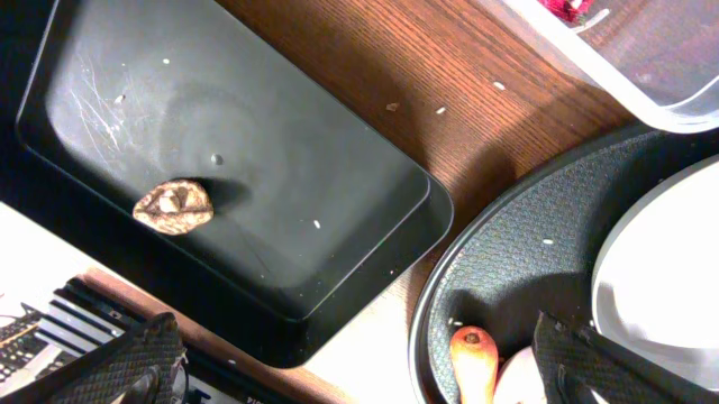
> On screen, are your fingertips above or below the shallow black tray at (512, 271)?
below
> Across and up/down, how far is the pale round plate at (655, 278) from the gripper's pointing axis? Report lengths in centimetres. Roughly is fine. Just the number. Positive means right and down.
20, 8
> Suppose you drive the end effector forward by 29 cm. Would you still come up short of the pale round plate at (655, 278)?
no
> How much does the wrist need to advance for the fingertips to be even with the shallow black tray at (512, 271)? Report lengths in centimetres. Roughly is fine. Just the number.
14
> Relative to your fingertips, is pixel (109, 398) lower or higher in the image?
lower
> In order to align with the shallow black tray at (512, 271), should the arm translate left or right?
right
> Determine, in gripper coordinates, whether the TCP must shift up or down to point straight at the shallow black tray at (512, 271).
down
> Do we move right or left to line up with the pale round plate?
right
